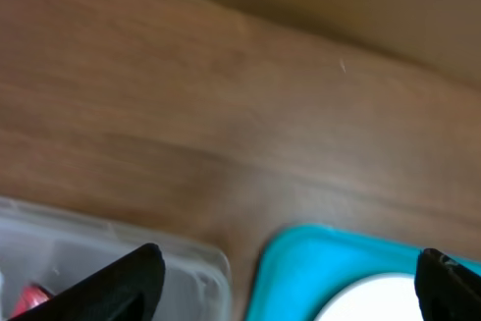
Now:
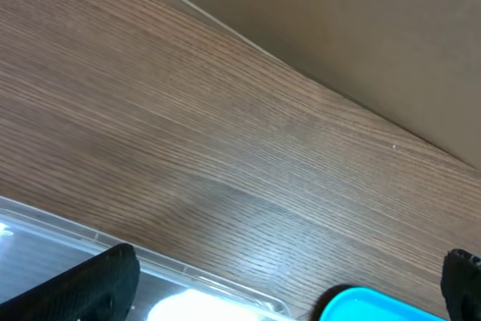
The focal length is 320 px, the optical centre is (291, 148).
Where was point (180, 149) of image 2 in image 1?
[91, 109]
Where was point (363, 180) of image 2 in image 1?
[308, 110]
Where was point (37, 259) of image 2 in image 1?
out of view
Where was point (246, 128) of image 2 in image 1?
[163, 75]
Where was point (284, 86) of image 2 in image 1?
[202, 24]
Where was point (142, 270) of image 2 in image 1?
[60, 238]
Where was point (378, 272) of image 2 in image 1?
[336, 209]
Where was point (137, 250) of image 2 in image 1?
[57, 218]
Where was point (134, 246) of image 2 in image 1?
[53, 215]
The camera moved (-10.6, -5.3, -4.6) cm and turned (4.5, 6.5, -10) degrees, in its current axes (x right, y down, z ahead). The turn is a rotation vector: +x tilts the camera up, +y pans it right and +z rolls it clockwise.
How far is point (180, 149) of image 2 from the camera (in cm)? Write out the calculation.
In image 1: (91, 109)
Lens distortion: small
With the camera's turn undone = (91, 109) rotated by (-4.5, -6.5, 10) degrees = (48, 92)
Shift in x = 48 - 180 = -132 px
Pixels from centre = 48 - 291 = -243 px
Depth = (focal length * move right - pixels from centre * move ahead) / shift = (320 * (-10.6) - (-243) * (-4.6)) / (-132) = (-3392 - 1117.8) / (-132) = -4509.8 / (-132) = 34.2 cm
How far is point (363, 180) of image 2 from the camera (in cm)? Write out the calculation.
In image 1: (308, 110)
Lens distortion: small
With the camera's turn undone = (308, 110) rotated by (-4.5, -6.5, 10) degrees = (276, 136)
Shift in x = 276 - 363 = -87 px
Pixels from centre = 276 - 291 = -15 px
Depth = (focal length * move right - pixels from centre * move ahead) / shift = (320 * (-10.6) - (-15) * (-4.6)) / (-87) = (-3392 - 69) / (-87) = -3461 / (-87) = 39.8 cm
